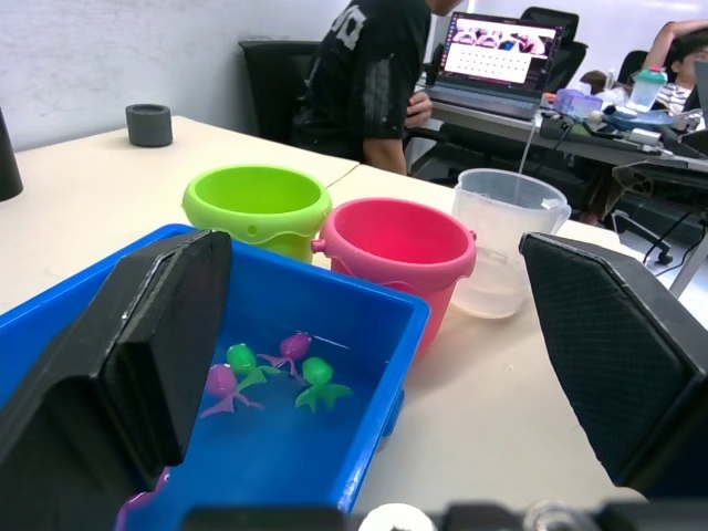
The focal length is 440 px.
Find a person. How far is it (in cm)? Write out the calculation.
Pixel: (364, 77)
Edge pixels: (316, 56), (416, 83)
Size in the image = √((416 - 316)² + (83 - 56)²) = 104 px
Real size ≈ 24.0 cm
Distance = focal length · real size / size in the image = 440 · 24.0 / 104 = 101.5 cm
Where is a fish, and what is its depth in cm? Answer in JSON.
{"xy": [295, 346], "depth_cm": 30.4}
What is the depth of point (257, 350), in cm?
31.1
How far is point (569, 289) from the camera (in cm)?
8.0
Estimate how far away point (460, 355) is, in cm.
35.2
